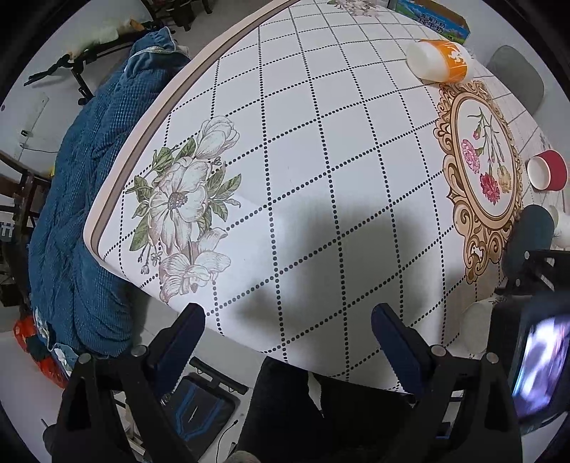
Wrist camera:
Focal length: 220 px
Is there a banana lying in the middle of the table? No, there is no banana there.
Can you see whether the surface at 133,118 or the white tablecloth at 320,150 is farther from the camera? The surface at 133,118
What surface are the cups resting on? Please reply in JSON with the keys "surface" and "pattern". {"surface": "table with a pale cover", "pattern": "dark grid lines and flowers"}
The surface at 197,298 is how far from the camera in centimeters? 18.3 cm
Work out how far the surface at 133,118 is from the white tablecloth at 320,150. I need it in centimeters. 63.9 cm
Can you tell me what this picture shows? A wrist or hand-held camera looks down past dark gripper fingers at a rounded table with a floral, grid-patterned cover, with a few cups and other items near its right side and a blue cloth draped at the left.
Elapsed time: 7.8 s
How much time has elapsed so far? So far, 7.8 s have elapsed.
